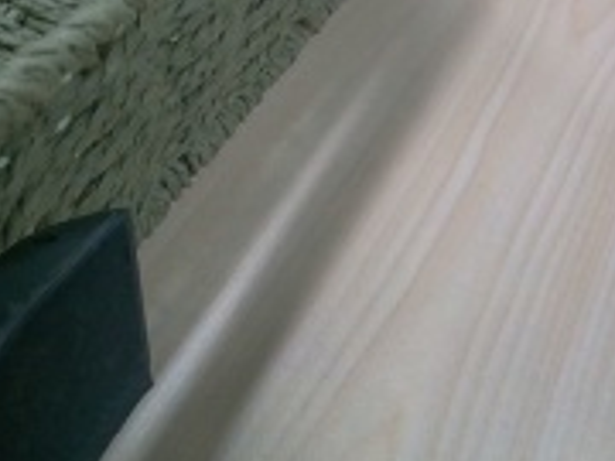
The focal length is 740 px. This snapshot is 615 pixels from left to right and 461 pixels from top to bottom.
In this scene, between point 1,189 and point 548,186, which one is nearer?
point 1,189

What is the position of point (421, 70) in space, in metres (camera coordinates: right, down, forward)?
(0.033, -0.046, 0.207)

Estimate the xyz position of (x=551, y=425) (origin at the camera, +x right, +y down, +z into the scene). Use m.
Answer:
(0.055, 0.044, 0.164)

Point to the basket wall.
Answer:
[29, 18]

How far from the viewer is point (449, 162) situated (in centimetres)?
19.3

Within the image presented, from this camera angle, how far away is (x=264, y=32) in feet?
0.548

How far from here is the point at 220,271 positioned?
6.58 inches

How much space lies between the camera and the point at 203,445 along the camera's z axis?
5.89 inches

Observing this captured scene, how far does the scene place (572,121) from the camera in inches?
8.22

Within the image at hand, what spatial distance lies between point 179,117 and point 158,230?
0.105 ft

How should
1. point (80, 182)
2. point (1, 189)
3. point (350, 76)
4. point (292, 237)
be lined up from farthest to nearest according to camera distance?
point (350, 76) > point (292, 237) > point (80, 182) > point (1, 189)

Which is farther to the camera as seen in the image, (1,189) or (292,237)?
(292,237)

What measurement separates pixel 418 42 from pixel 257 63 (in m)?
0.058

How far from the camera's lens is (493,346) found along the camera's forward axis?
0.170m

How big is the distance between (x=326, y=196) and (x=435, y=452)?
0.210ft

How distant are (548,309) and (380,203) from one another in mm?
49

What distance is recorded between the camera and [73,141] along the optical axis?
0.112 metres

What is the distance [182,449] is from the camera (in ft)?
0.488
